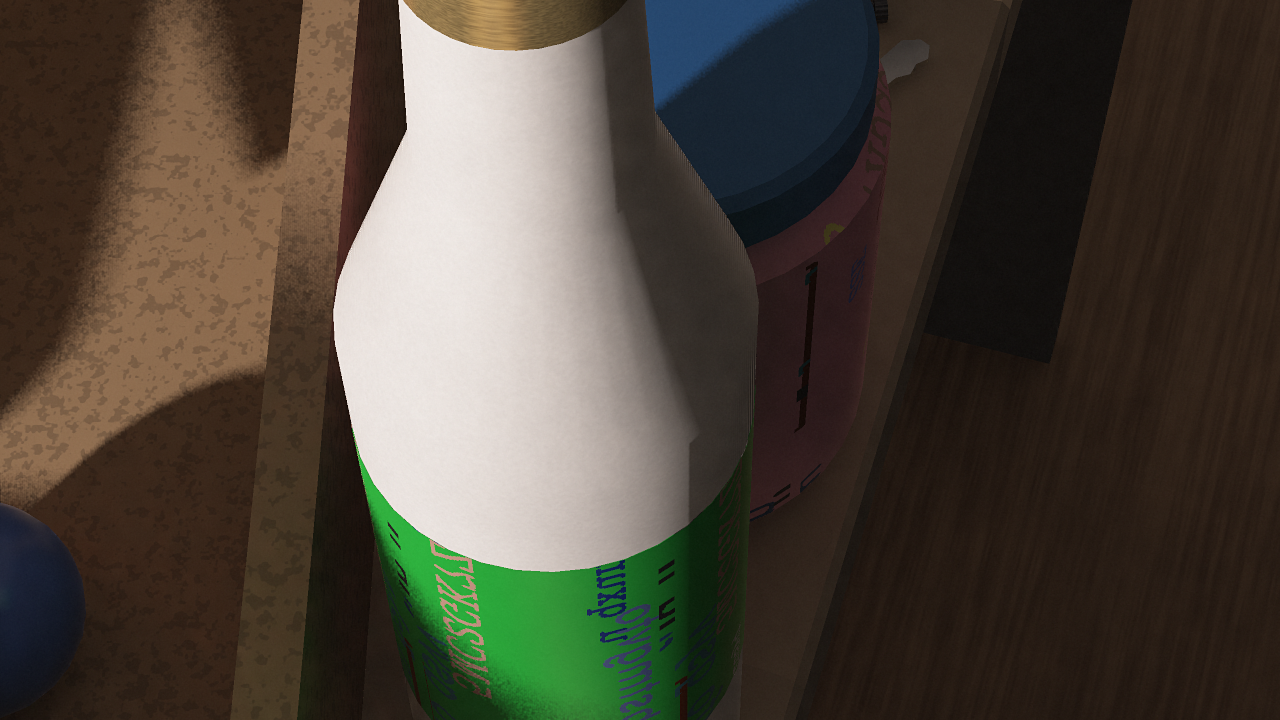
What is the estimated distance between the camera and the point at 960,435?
4.907 feet

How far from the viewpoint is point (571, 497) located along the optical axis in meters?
0.36

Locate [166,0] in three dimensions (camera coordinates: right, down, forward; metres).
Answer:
(-0.104, -0.079, 0.576)

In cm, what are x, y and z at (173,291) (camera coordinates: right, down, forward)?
(-9.5, -1.4, 53.5)

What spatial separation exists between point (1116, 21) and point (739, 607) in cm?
88.2

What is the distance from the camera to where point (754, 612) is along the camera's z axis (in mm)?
498

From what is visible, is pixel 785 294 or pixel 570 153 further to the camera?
pixel 785 294

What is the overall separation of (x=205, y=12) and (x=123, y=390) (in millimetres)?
97

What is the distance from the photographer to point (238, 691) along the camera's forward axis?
409 mm

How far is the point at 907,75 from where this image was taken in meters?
0.56

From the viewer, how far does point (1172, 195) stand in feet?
5.19

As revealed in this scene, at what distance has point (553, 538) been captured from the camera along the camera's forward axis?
1.200ft

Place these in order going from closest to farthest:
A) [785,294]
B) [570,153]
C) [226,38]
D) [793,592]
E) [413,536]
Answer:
1. [570,153]
2. [413,536]
3. [785,294]
4. [793,592]
5. [226,38]

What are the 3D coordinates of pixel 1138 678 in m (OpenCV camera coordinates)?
(0.268, 0.171, 1.414)

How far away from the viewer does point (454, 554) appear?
37.7cm

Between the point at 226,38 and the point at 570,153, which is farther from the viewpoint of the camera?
the point at 226,38

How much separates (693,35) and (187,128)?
0.530 feet

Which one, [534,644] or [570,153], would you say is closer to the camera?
[570,153]

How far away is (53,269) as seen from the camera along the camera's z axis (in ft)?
1.77

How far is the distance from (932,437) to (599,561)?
113.5 cm

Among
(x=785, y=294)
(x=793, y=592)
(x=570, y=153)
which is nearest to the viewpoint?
(x=570, y=153)

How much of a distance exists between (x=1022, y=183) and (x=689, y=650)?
3.289ft

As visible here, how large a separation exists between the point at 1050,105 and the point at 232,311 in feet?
2.80
